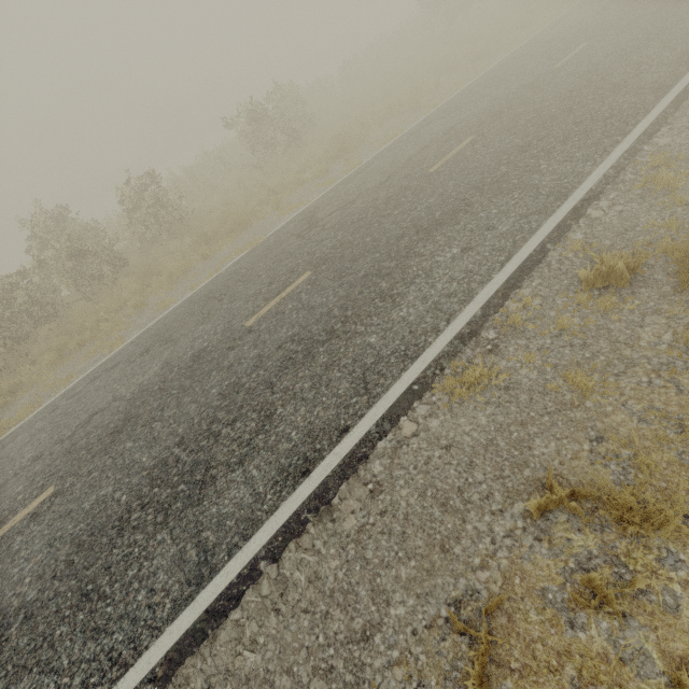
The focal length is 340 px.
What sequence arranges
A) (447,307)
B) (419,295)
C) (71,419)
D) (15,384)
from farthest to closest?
(15,384) → (71,419) → (419,295) → (447,307)

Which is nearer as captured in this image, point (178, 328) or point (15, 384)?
point (178, 328)

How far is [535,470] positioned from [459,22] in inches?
1308

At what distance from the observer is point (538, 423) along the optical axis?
11.9 feet

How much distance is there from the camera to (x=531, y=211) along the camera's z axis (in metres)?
5.92

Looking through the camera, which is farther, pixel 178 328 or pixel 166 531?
pixel 178 328

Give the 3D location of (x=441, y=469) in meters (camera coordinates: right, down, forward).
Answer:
(1.05, 1.35, 3.70)

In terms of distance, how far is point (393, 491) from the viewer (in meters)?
3.74

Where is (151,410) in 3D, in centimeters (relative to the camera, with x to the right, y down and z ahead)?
(-341, 117, 608)

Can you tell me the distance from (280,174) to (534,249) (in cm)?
1234

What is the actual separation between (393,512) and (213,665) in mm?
2188

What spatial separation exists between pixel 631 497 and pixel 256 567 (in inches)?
136

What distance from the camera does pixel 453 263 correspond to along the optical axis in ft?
18.8

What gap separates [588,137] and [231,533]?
9240 mm

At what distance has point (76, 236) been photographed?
553 inches

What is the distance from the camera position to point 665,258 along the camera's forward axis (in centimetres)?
442

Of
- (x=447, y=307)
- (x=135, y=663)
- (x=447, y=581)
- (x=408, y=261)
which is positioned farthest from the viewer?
(x=408, y=261)

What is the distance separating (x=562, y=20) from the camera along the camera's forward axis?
1380 centimetres

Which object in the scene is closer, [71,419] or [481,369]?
[481,369]

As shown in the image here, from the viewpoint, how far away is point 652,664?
2.29 meters

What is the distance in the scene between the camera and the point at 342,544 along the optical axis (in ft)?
11.7

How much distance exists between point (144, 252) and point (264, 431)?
12.8m
